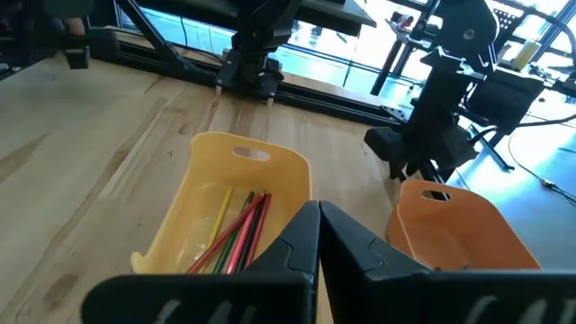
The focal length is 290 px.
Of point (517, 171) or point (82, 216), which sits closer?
point (82, 216)

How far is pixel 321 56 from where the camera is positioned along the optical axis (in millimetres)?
3455

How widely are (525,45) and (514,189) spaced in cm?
116.9

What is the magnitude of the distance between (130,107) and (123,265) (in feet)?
0.96

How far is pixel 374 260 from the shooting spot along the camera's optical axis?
6.3 centimetres

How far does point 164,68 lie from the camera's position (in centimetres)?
58.0

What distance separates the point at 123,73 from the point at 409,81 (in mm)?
3515

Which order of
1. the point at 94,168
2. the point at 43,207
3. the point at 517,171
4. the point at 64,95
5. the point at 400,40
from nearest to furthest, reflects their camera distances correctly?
the point at 43,207, the point at 94,168, the point at 64,95, the point at 400,40, the point at 517,171

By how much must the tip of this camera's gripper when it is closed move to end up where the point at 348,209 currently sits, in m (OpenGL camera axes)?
(0.071, -0.050, -0.324)

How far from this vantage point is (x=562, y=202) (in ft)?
7.96

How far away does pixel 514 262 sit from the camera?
1.145ft

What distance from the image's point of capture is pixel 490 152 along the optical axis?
2.86 meters

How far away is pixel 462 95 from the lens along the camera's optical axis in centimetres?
41.4

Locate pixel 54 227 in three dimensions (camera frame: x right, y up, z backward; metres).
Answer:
(-0.242, -0.065, -0.292)

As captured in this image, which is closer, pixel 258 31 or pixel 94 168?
pixel 94 168

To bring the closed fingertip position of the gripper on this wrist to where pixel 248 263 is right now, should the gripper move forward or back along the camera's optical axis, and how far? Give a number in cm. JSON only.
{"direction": "forward", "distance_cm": 20.5}

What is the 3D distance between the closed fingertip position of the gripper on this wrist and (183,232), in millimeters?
262

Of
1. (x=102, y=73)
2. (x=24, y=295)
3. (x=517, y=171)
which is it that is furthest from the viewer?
(x=517, y=171)

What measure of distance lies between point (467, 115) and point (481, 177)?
94.38 inches

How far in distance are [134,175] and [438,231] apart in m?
0.43

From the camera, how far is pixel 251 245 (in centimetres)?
33.1

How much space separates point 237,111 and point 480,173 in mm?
2553

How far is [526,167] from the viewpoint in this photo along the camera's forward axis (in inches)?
110.22

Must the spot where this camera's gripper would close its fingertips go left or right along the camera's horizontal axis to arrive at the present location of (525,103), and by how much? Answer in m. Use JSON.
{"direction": "right", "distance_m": 0.272}

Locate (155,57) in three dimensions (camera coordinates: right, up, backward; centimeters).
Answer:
(-28.6, 21.8, -59.8)

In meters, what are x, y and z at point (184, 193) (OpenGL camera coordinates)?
(-0.122, -0.035, -0.328)

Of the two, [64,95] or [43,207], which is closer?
[43,207]
